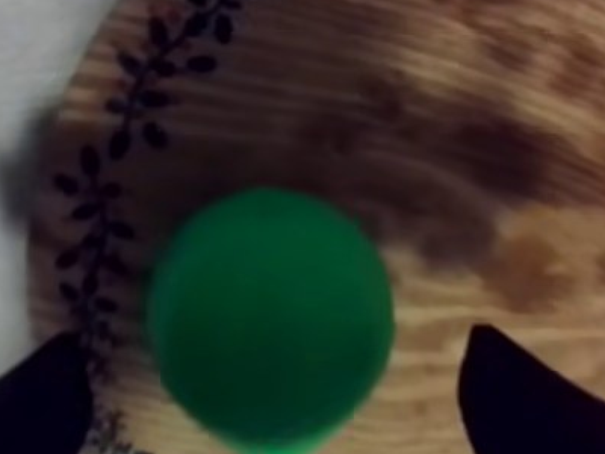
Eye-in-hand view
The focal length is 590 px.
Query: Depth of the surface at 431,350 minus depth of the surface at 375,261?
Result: The surface at 431,350 is farther from the camera than the surface at 375,261 by 5.5 cm.
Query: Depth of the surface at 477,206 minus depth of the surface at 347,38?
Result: The surface at 477,206 is farther from the camera than the surface at 347,38 by 2.4 cm.
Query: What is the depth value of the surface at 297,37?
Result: The surface at 297,37 lies at roughly 15.0 cm from the camera.
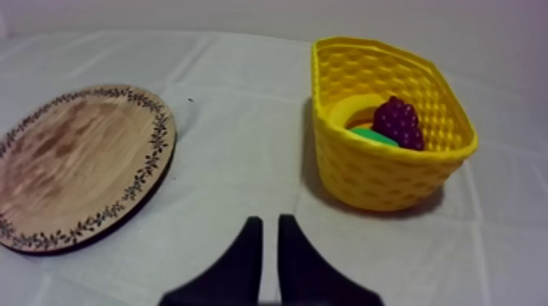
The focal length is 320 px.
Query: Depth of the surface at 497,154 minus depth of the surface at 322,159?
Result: The surface at 497,154 is farther from the camera than the surface at 322,159 by 11.6 cm.
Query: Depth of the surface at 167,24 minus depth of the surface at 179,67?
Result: The surface at 167,24 is farther from the camera than the surface at 179,67 by 10.8 cm.
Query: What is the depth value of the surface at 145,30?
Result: The surface at 145,30 lies at roughly 61.7 cm from the camera.
